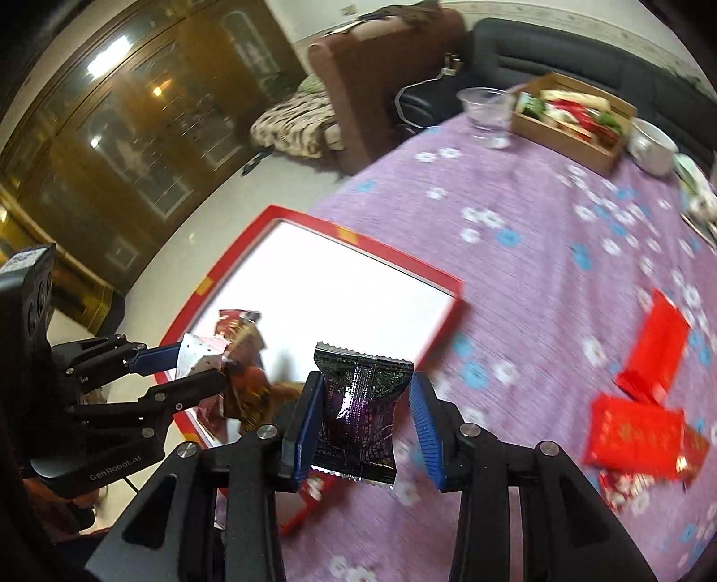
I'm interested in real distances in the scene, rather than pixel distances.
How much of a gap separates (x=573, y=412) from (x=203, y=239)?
97.90 inches

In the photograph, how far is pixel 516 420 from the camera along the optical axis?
0.599 ft

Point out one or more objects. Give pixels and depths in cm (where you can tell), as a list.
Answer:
- red box (659, 345)
- dark purple foil packet (359, 417): 11.8 cm
- tray (401, 258): 24.8 cm
- flowered tablecloth (516, 314): 22.0 cm

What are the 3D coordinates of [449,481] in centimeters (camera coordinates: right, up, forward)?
(2.3, -4.7, 6.2)

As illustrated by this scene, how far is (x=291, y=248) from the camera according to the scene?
0.331 meters

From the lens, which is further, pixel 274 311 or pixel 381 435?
pixel 274 311

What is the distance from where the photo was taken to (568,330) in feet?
0.641

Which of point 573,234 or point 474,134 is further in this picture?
point 474,134

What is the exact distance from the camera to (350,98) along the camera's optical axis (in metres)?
0.978

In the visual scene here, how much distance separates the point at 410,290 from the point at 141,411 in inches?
9.15

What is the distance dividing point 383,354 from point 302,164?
7.146ft

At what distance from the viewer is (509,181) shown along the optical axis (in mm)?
287

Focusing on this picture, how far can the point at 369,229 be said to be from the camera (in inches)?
12.16

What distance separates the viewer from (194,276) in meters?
1.795

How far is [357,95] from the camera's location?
98.0 cm

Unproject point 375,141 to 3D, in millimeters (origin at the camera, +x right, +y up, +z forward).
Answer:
(49, 846, 1222)

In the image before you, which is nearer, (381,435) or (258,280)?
(381,435)

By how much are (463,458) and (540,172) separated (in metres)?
0.367
